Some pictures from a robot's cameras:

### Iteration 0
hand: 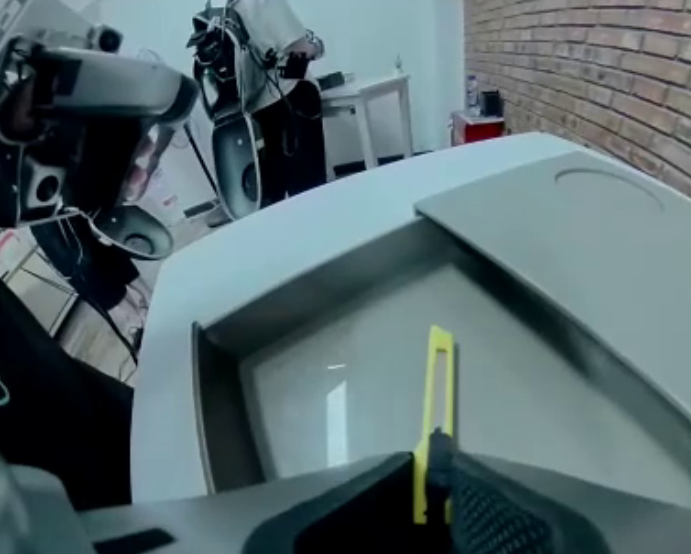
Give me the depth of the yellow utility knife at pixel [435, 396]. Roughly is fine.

Around 11 centimetres

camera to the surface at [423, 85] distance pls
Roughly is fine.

Around 178 centimetres

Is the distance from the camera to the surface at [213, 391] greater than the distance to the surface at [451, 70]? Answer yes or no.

No


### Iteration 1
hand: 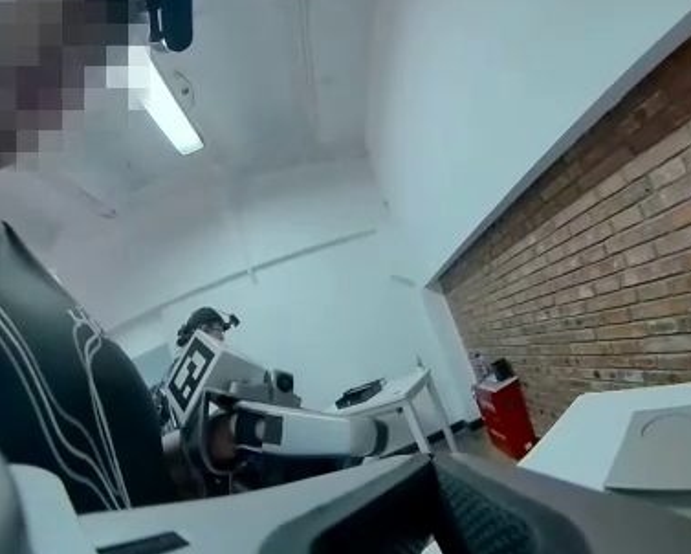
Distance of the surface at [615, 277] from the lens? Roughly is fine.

Around 60 centimetres

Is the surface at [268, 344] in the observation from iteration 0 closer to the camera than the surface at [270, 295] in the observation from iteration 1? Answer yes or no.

Yes

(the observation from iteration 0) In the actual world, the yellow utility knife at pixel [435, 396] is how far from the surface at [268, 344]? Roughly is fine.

Around 10 centimetres

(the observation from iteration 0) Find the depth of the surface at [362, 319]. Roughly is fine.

Around 16 centimetres

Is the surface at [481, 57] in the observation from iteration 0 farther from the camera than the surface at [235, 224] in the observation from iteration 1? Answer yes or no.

No

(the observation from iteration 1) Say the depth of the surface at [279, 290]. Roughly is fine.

Around 244 centimetres

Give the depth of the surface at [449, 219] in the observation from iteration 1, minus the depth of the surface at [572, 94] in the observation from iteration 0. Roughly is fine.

82 centimetres

